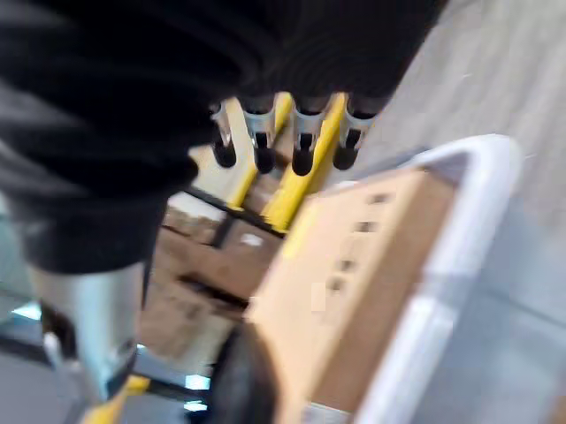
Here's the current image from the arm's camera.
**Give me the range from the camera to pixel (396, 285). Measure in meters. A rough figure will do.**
0.15 m

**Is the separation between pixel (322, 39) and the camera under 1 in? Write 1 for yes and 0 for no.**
0

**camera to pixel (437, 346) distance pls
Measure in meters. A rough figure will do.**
0.13 m

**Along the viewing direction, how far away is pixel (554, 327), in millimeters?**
213 mm

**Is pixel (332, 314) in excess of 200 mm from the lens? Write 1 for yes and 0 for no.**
0

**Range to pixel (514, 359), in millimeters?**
207 mm

